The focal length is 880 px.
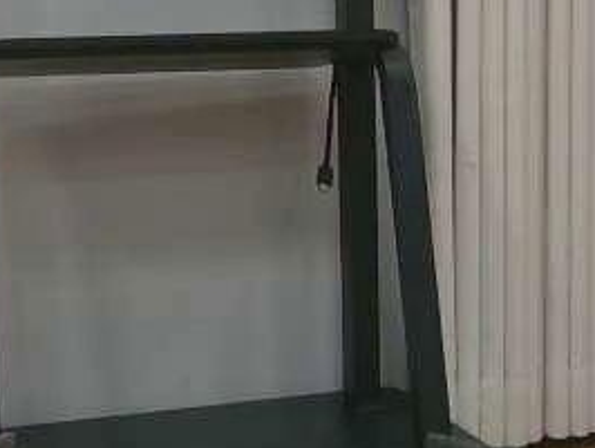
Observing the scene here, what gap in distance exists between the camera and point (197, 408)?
4.050ft

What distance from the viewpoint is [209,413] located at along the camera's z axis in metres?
1.223

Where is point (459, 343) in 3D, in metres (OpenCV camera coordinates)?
(0.218, 0.165, 1.231)

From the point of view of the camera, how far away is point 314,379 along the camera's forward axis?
1329mm

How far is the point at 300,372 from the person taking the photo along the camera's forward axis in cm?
132.3

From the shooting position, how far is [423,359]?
3.455ft

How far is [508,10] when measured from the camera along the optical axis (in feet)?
3.955

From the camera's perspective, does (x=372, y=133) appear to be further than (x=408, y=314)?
Yes

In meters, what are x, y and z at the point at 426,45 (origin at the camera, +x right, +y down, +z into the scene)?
(0.166, -0.235, 1.198)

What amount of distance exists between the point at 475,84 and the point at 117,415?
0.682m

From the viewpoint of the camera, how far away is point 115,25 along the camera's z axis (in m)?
1.198

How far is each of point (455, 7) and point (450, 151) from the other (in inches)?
7.46

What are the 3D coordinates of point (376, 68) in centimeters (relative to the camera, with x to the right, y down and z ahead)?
(9.3, -18.8, 108.9)

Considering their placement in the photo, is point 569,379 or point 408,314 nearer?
point 408,314

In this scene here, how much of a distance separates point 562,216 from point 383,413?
36.8 cm

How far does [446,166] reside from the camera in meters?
1.211

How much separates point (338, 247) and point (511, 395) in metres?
0.319

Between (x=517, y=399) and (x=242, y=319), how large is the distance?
1.319 feet

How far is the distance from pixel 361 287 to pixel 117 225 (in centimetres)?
35.2

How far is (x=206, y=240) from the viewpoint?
1262 millimetres
